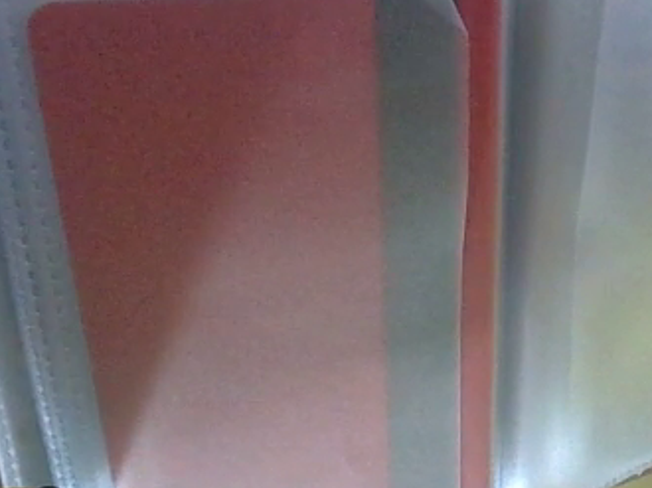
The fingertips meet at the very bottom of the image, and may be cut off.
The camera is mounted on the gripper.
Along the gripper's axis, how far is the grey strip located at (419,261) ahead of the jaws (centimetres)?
approximately 2.3 centimeters
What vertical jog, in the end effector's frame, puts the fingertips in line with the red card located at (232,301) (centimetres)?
up: 1.9 centimeters
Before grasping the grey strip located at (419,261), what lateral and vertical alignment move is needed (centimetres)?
left: 0.4 centimeters, up: 1.8 centimeters
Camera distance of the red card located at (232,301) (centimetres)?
approximately 9.6 centimeters
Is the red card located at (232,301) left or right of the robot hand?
left
